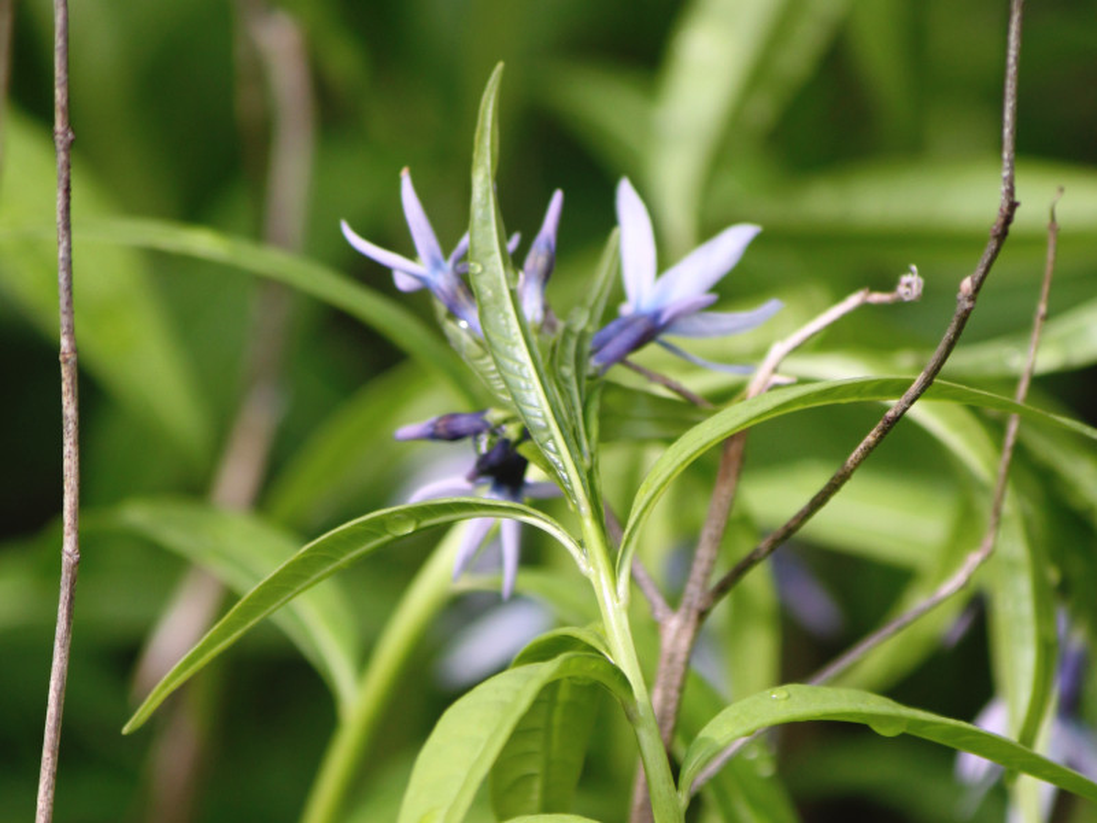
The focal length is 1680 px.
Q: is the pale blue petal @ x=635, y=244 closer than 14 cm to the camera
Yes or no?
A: no
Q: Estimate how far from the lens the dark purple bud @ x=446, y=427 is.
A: 21.1 cm
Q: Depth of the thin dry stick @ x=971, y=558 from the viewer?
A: 23.2 cm
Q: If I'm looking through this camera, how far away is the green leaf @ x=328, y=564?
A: 18.4 cm
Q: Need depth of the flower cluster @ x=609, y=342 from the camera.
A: 21.4 cm
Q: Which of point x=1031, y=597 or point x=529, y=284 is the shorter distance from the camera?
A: point x=529, y=284
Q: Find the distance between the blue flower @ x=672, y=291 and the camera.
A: 22.3 cm
